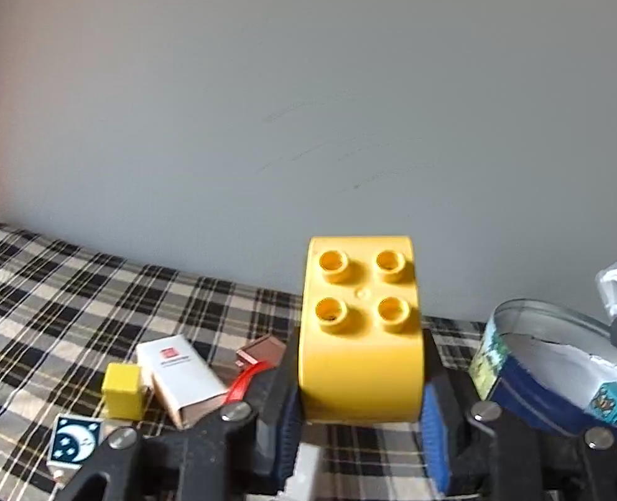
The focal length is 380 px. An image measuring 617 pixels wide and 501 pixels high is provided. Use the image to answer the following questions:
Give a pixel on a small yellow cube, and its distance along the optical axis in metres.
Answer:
(124, 388), 0.218 metres

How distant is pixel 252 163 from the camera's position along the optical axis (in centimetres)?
41.9

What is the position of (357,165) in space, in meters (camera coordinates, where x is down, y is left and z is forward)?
(-0.097, -0.055, 0.421)

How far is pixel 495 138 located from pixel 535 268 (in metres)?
0.20

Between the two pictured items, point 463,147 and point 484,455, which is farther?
point 463,147

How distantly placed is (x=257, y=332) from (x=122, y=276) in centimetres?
17.1

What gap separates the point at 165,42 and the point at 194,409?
14.90 inches

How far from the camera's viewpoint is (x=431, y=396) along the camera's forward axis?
8.5 centimetres

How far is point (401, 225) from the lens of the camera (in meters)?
0.45

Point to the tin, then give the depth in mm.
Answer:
(528,398), 253 mm

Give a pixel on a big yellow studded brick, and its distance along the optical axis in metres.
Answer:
[360,335], 0.097 metres

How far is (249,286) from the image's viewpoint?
44.4 cm

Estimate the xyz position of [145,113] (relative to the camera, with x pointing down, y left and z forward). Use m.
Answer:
(-0.156, 0.195, 0.396)

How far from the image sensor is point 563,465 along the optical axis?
0.06 m

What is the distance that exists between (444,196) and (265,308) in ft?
0.81

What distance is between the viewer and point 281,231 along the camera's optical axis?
1.456ft

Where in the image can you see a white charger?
(298, 485)

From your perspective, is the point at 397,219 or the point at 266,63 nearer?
the point at 266,63

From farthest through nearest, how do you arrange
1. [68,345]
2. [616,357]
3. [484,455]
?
[616,357] > [68,345] > [484,455]

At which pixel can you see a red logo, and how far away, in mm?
(169, 353), 266 mm

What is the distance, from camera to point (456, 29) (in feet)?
1.18

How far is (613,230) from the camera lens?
1.477 ft
